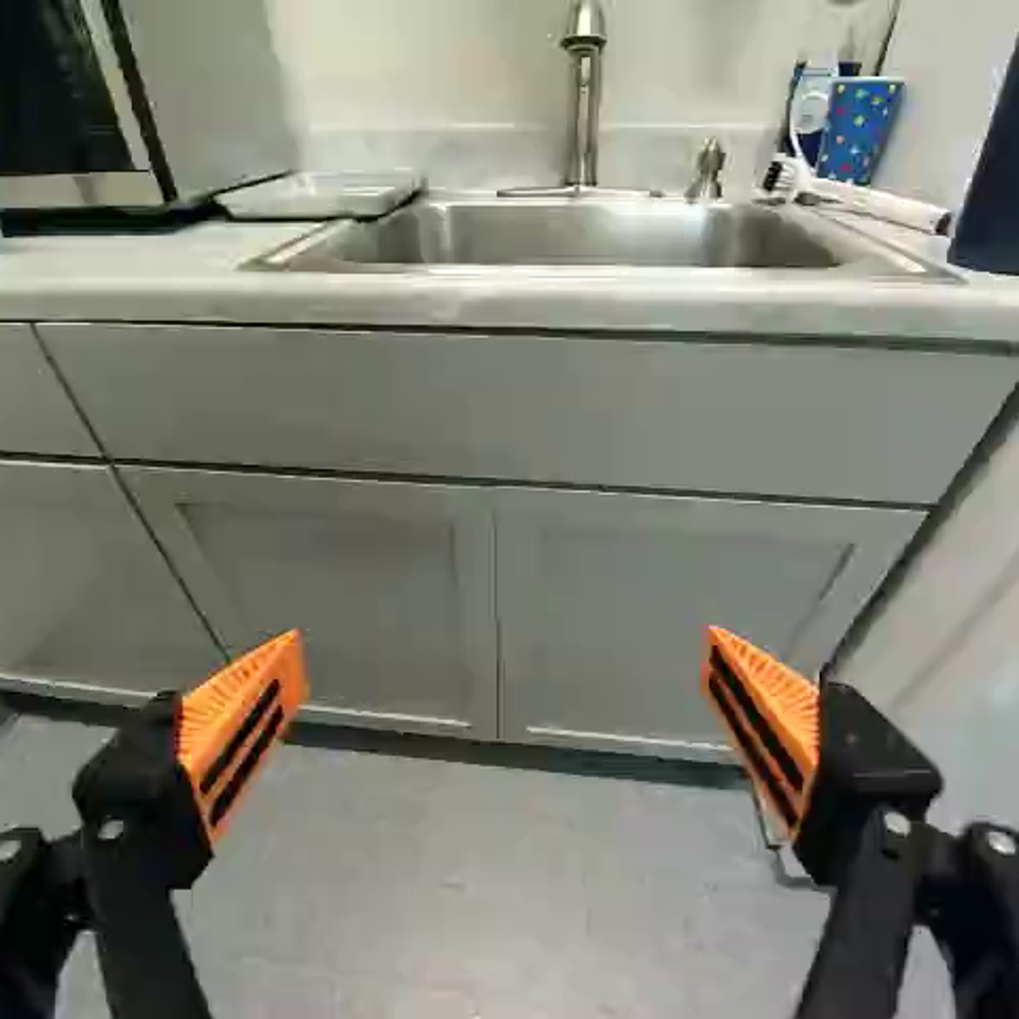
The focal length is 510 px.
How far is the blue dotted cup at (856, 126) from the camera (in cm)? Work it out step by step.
Actual span ≈ 7.8 cm
Endpoints: (829, 121), (887, 133)
Span in the image = sqrt((887 - 829)^2 + (133 - 121)^2) = 59 px
Depth = focal length * actual span / span in the image = 510 * 7.8 / 59 = 67.4 cm
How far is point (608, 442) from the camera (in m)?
0.502
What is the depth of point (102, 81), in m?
0.511
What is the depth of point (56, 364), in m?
0.505
